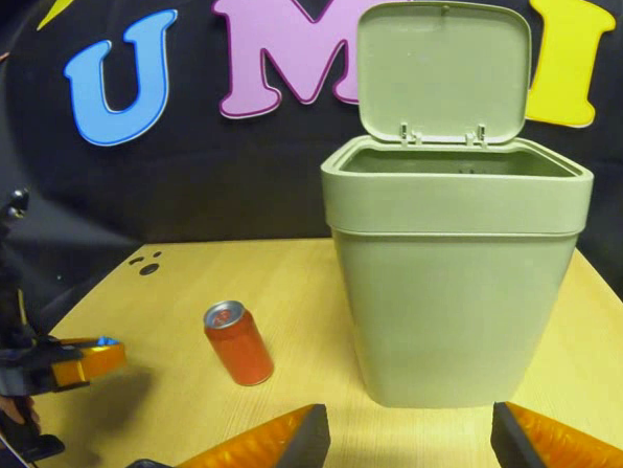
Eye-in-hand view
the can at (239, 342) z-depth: 37 cm
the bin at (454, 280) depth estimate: 22 cm
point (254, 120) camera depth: 58 cm
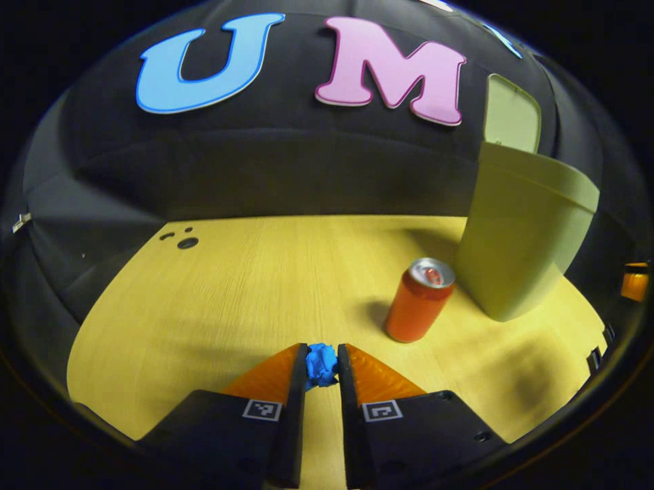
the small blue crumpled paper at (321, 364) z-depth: 11 cm
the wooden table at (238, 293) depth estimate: 32 cm
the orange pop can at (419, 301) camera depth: 21 cm
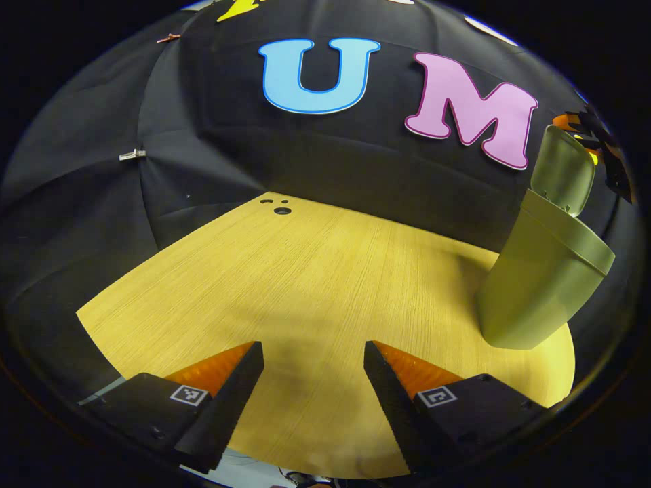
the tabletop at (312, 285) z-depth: 40 cm
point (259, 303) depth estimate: 34 cm
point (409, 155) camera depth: 50 cm
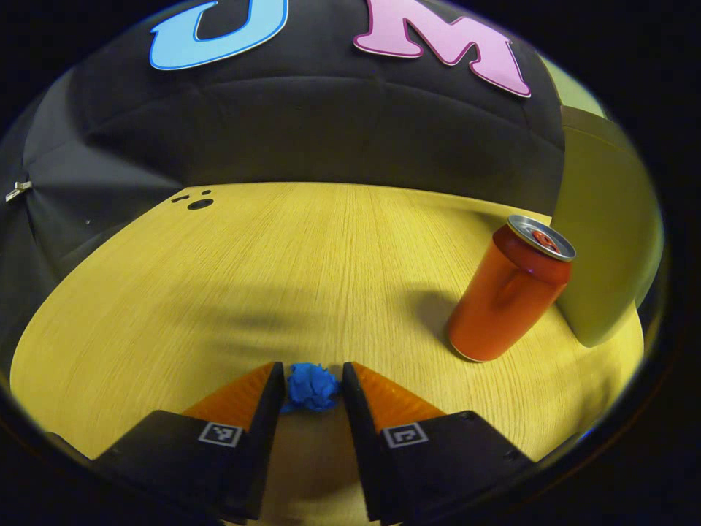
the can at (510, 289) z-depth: 12 cm
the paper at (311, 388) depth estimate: 12 cm
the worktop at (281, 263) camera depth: 24 cm
